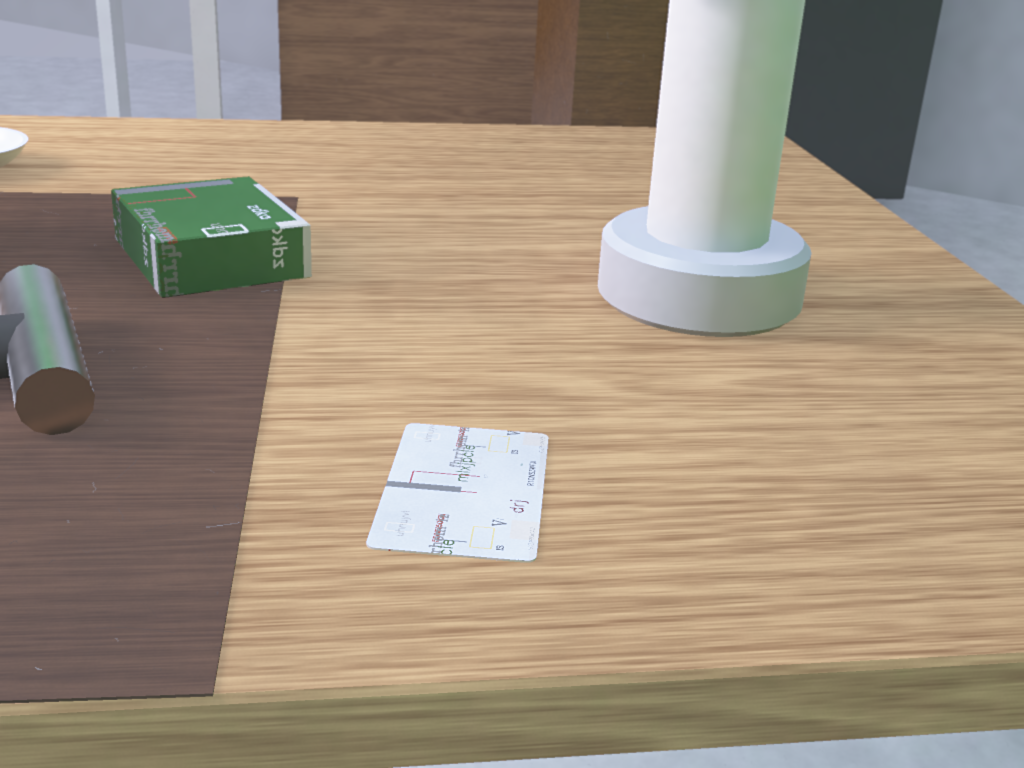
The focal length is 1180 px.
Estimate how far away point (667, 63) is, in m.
0.529
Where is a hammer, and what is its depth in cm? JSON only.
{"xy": [42, 352], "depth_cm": 42.6}
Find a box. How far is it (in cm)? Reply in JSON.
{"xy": [210, 235], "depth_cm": 54.8}
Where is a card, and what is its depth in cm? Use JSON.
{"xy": [463, 494], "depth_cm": 40.3}
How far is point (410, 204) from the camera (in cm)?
70.5
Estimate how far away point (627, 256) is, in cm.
54.4
